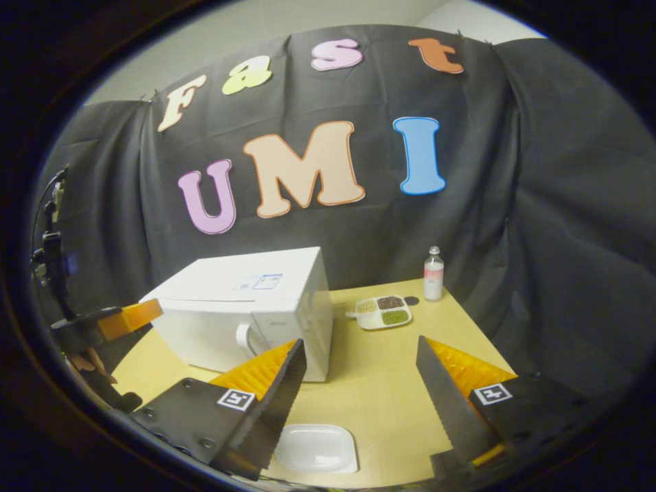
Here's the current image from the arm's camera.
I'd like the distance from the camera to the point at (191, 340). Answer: Roughly 37.8 cm.
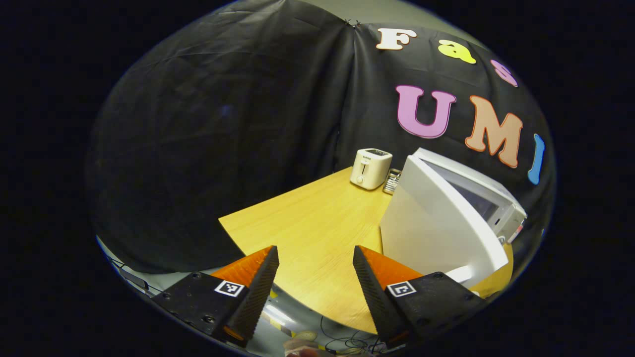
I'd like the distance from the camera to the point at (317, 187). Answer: Roughly 61.8 cm.
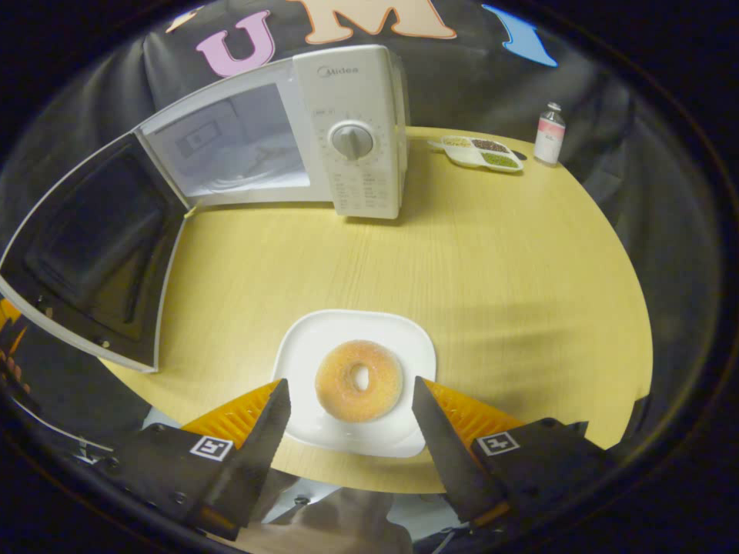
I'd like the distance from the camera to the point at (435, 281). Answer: Roughly 24.9 cm.
